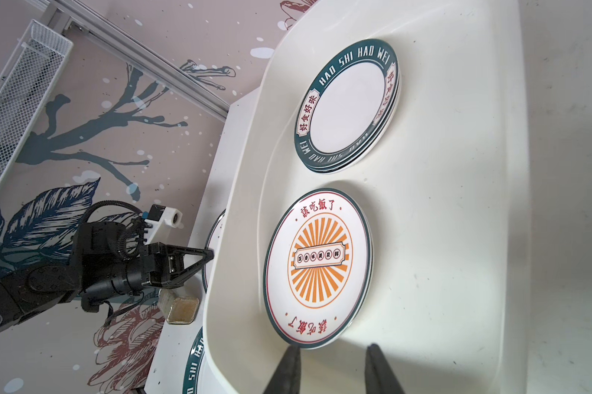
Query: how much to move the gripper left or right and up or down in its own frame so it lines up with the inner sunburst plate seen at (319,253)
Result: left: 0.7 inches / down: 3.7 inches
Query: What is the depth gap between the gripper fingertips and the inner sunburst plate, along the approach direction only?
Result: approximately 7.8 inches
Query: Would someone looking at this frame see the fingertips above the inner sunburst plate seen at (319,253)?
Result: no
